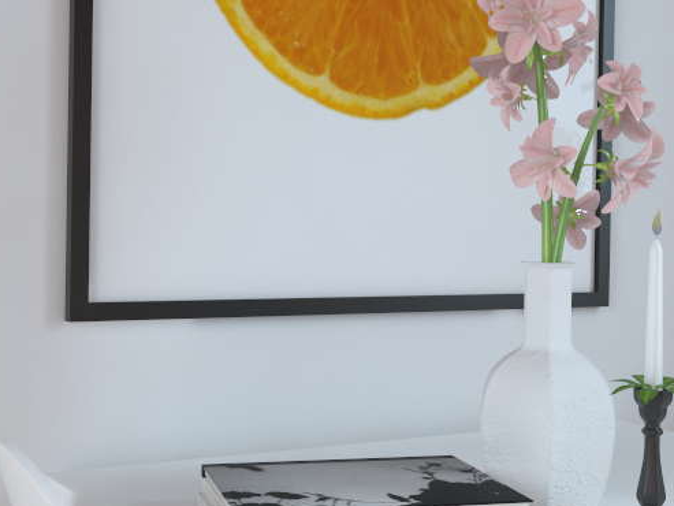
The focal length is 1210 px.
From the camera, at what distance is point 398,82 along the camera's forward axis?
5.12 feet

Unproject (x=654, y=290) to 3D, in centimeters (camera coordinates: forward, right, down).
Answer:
(106, 28, 3)

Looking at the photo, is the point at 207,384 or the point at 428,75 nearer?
the point at 207,384

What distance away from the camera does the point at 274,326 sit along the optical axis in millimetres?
1489

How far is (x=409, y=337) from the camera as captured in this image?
1.59 metres

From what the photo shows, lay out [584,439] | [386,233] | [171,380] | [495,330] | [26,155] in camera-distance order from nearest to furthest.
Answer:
[584,439] → [26,155] → [171,380] → [386,233] → [495,330]

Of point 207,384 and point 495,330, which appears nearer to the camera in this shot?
point 207,384

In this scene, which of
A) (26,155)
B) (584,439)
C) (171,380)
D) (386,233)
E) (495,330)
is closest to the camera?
(584,439)

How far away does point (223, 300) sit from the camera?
1.43 metres

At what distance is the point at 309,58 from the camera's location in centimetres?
149

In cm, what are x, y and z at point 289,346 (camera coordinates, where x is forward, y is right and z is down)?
(150, -6, 12)

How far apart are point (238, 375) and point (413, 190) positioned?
1.10 feet

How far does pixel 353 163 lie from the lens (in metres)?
1.53

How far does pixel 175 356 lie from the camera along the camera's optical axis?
1.42 metres

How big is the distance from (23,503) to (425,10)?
89 cm

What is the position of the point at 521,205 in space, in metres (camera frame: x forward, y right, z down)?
(1.67, 0.26, -0.07)

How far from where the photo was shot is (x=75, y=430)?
4.48 feet

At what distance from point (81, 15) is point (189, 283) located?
33 cm

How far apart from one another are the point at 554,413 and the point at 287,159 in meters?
0.51

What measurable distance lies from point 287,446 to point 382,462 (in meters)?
0.33

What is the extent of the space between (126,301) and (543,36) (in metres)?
0.55

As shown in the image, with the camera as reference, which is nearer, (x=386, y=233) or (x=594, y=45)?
(x=386, y=233)

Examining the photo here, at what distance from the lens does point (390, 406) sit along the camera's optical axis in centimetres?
158
